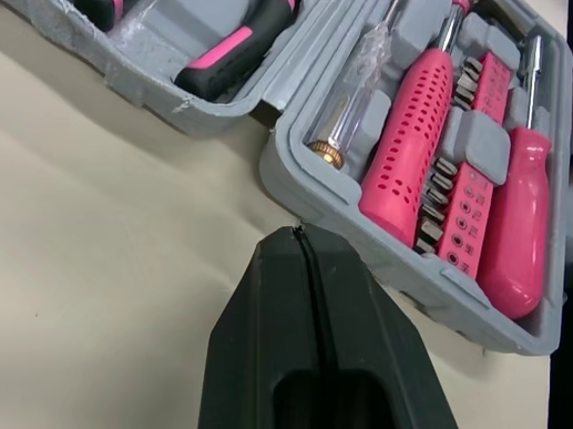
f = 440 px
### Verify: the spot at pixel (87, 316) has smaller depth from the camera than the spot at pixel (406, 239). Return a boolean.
true

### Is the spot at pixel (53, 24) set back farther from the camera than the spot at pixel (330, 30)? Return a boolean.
false

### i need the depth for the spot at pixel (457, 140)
roughly 172 mm

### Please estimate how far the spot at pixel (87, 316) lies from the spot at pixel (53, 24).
roughly 80 mm

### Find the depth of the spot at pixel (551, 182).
roughly 188 mm

